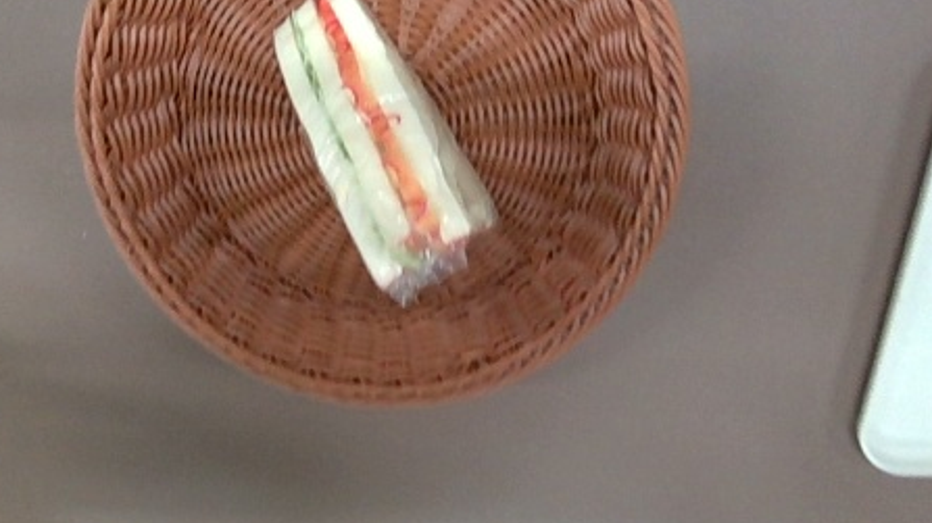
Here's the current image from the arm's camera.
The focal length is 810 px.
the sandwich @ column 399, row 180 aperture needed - 5.7 centimeters
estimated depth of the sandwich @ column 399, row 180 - 33.5 centimeters
